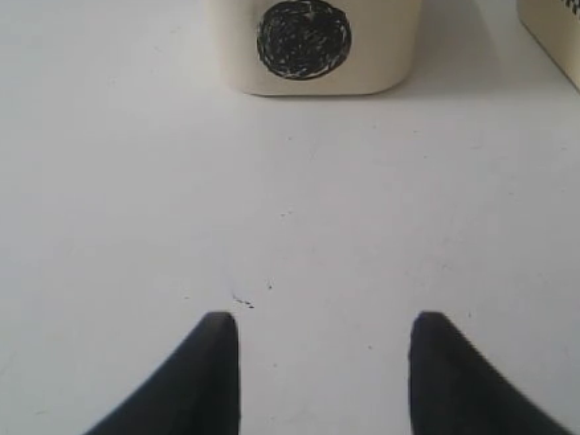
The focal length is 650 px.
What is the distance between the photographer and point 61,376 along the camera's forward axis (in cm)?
30.6

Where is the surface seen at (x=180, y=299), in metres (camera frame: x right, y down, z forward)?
(-0.056, 0.042, 0.340)

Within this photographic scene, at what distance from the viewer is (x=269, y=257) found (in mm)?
362

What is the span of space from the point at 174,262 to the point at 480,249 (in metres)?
0.169

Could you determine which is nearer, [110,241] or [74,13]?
[110,241]

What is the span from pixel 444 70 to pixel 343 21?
0.120 meters

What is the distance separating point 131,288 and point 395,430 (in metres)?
0.154

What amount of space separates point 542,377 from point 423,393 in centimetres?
21.2

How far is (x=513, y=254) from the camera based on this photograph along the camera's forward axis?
355 millimetres

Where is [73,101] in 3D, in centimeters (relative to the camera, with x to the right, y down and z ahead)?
(-16.7, -9.1, 51.1)

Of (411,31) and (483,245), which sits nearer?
(483,245)

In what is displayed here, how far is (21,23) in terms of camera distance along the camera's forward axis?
629mm

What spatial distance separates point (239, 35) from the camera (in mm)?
460

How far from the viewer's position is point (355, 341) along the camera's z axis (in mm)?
313

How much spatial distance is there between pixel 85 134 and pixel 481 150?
278 mm

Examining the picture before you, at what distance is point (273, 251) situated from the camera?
1.198 feet

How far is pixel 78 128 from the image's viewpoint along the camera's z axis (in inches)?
18.86

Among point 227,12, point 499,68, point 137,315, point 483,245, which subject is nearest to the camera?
point 137,315

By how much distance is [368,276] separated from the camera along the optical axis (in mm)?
346

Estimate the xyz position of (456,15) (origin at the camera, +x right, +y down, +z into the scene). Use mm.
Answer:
(159, -193, 610)

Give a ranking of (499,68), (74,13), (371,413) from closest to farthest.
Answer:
(371,413) < (499,68) < (74,13)

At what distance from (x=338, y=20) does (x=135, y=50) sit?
0.702ft

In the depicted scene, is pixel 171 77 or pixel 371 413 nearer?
pixel 371 413
